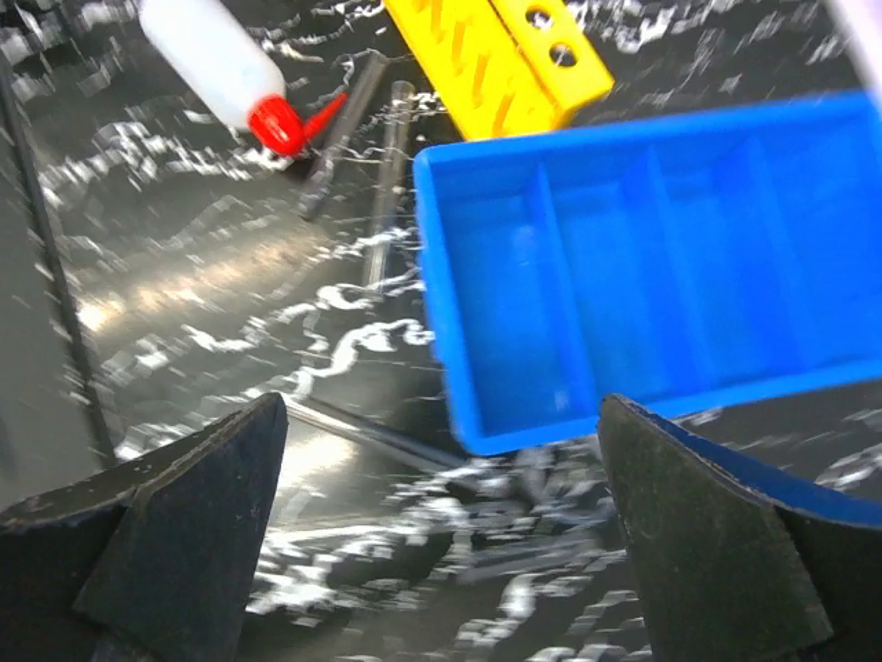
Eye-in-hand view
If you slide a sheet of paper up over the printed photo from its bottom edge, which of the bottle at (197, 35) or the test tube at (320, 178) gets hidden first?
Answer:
The test tube.
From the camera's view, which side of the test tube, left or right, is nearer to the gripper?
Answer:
Right.
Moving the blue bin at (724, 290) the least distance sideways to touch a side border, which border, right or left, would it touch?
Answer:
Right.
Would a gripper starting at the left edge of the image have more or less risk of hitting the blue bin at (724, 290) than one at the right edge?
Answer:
Less.
